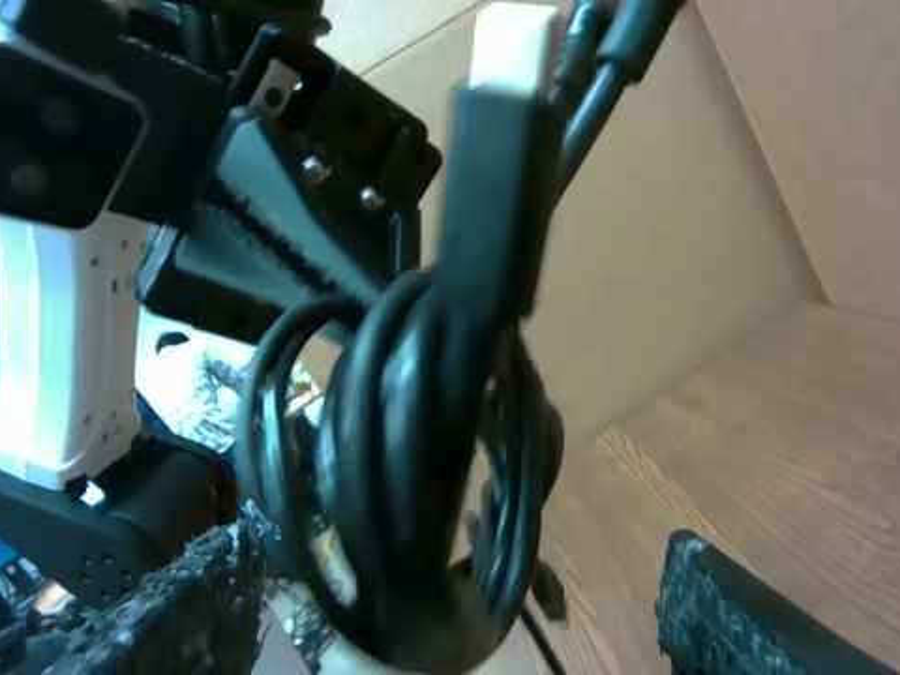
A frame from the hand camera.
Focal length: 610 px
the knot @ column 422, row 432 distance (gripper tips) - 24 mm.
